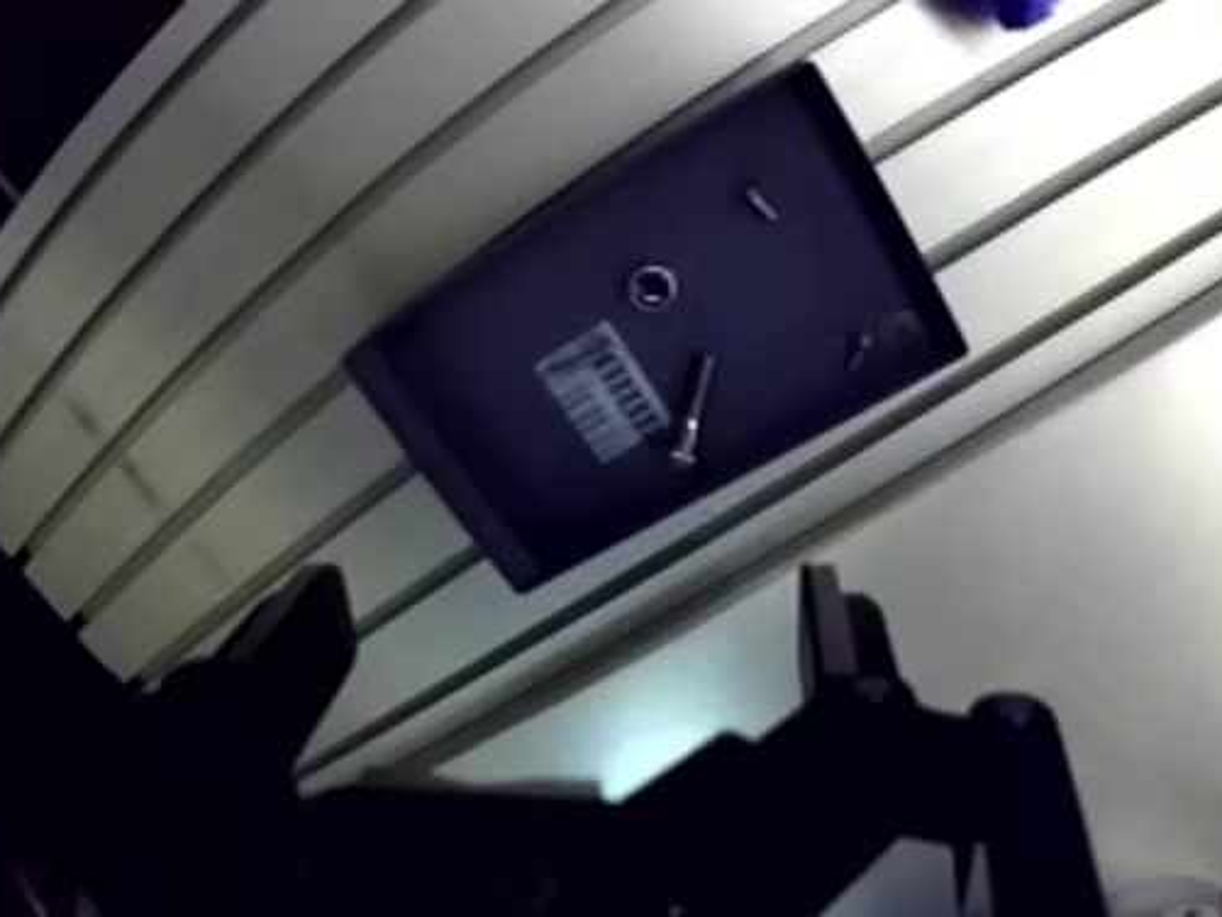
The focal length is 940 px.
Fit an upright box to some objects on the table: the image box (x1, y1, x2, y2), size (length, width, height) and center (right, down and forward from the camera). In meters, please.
1. black plastic tray: [349, 66, 966, 590], [0.207, 0.132, 0.026], [0.017, -0.043, 0.356] m

